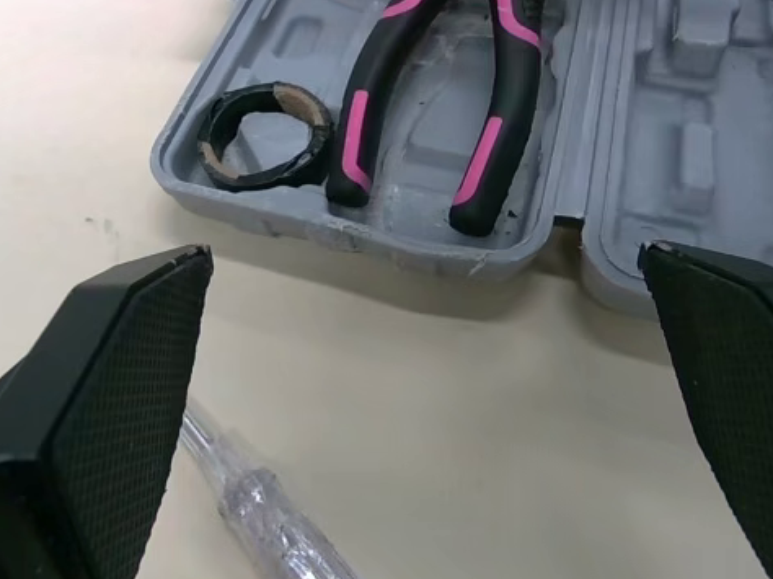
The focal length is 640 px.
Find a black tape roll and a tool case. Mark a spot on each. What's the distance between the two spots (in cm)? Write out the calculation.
Black tape roll: pixel (266, 98), depth ~ 20.7 cm
Tool case: pixel (675, 134), depth ~ 20.1 cm
Offset across the image ~ 13.1 cm
Depth offset = 20.7 - 20.1 = 0.6 cm
Total distance = sqrt(offset across the image**2 + depth offset**2) = sqrt(13.1**2 + 0.6**2) = 13.1 cm
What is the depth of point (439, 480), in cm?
16.4
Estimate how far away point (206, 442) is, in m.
0.177
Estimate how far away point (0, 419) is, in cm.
5.7
